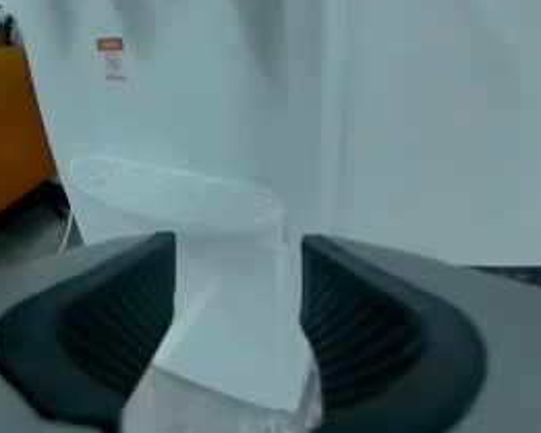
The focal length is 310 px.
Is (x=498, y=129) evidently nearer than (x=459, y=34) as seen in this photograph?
No

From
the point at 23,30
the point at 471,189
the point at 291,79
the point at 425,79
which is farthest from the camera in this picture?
the point at 471,189

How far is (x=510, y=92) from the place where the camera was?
1.300 ft

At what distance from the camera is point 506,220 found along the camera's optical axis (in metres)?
0.548

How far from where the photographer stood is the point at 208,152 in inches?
10.68

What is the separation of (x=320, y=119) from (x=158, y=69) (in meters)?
0.147

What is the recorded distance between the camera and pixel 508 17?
326 millimetres

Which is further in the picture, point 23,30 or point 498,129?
point 498,129

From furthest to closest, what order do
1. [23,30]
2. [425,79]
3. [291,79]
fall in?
[425,79]
[23,30]
[291,79]

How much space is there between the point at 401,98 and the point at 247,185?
0.317 m

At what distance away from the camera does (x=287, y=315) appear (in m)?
0.410

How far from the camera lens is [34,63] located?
233mm

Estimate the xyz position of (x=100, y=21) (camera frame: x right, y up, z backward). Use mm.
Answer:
(-155, 165, -216)

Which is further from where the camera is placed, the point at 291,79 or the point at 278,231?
the point at 278,231

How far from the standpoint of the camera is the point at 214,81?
22.6 cm

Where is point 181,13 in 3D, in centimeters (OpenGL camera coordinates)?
(-6.8, 15.1, -19.6)

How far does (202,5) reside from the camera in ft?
0.615

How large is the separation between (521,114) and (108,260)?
0.568m

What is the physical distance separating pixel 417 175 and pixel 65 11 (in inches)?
22.31

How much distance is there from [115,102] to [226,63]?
133mm

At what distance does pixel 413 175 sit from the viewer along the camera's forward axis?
531mm

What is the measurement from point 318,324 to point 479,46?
0.467 m

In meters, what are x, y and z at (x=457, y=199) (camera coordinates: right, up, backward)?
(0.333, 0.010, -0.545)
